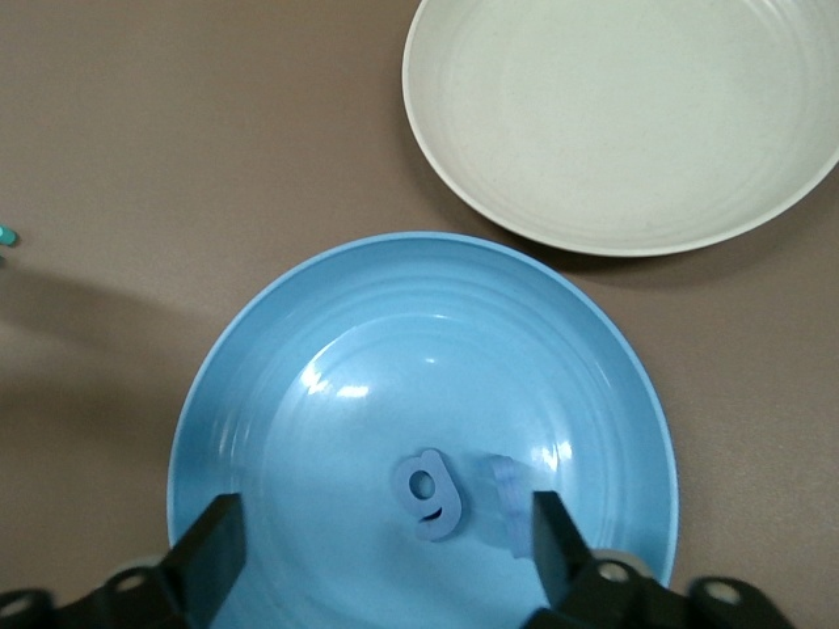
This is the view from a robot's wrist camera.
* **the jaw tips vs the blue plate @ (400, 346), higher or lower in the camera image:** lower
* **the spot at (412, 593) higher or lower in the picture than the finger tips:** lower
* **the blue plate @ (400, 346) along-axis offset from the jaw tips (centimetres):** 7.1
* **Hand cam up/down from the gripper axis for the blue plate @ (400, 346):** up
